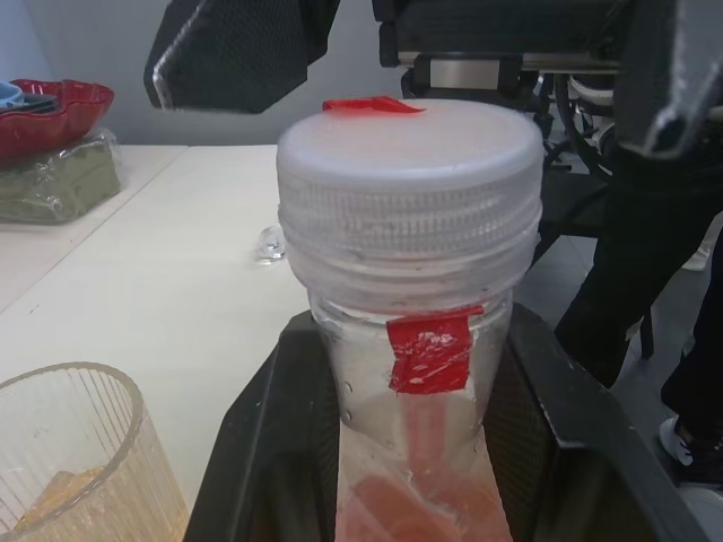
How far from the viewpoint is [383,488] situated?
8.1 centimetres

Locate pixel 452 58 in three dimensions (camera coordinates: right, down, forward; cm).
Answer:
(2.4, -5.5, 11.6)

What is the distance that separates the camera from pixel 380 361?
2.50 inches

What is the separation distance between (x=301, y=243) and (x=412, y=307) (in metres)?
0.017

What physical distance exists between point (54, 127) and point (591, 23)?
19.67 inches

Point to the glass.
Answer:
[67, 451]

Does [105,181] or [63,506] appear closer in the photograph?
[63,506]

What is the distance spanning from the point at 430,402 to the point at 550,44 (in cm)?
8.9

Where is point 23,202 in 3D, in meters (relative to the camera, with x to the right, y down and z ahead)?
(-0.353, -0.069, 0.460)

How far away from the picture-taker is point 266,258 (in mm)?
417

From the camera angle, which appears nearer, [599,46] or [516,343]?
[516,343]

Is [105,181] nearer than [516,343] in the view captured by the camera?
No

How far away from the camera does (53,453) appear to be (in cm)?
17.2

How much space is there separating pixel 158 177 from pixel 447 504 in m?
0.617

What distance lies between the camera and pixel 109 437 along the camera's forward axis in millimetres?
180

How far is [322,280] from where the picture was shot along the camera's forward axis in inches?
2.37

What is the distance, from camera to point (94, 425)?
0.177 metres

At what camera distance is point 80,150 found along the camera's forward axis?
47.7 cm
